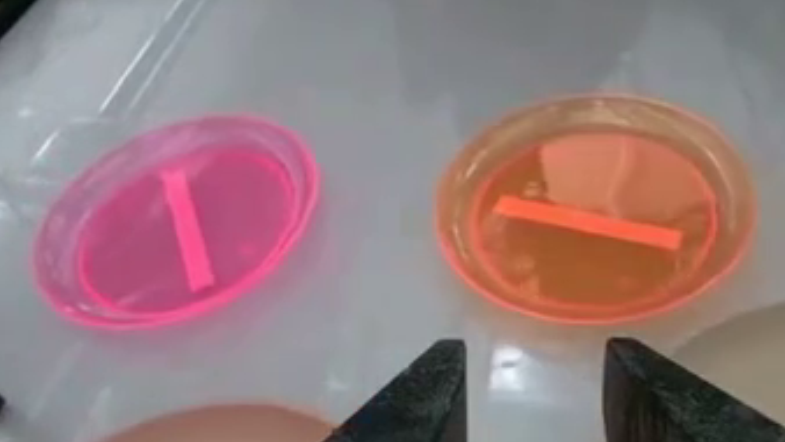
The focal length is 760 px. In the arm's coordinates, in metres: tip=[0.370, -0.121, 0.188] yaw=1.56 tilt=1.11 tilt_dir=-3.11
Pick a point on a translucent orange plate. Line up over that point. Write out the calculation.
Translucent orange plate: pixel (595, 212)
Going straight down, the gripper lands: below the image
Gap right in the image ≈ 0.037 m
Gap up in the image ≈ 0.217 m
Image right, in the arm's axes = (cos(yaw), sin(yaw)) = (cos(1.56), sin(1.56)) = (0.011, 1.000)
Image up, in the arm's axes = (-sin(yaw), cos(yaw)) = (-1.000, 0.011)
Move = gap right * image right + gap up * image up = 0.037 * (0.011, 1.000) + 0.217 * (-1.000, 0.011) = (-0.217, 0.039) m
New position = tip + move = (0.370, -0.121) + (-0.217, 0.039) = (0.153, -0.082) m
Distance to move = sqrt((-0.217)^2 + 0.039^2) = 0.220 m
Lined up before the move (within 0.02 m)? 0.220 >= 0.02, so no
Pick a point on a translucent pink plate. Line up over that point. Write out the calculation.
Translucent pink plate: pixel (173, 224)
Going straight down, the gripper lands: below the image
Gap right in the image ≈ -0.196 m
Gap up in the image ≈ 0.240 m
Image right, in the arm's axes = (cos(yaw), sin(yaw)) = (cos(1.56), sin(1.56)) = (0.011, 1.000)
Image up, in the arm's axes = (-sin(yaw), cos(yaw)) = (-1.000, 0.011)
Move = gap right * image right + gap up * image up = -0.196 * (0.011, 1.000) + 0.240 * (-1.000, 0.011) = (-0.242, -0.193) m
New position = tip + move = (0.370, -0.121) + (-0.242, -0.193) = (0.128, -0.314) m
Distance to move = sqrt((-0.242)^2 + (-0.193)^2) = 0.310 m
Lined up before the move (within 0.02 m)? 0.310 >= 0.02, so no
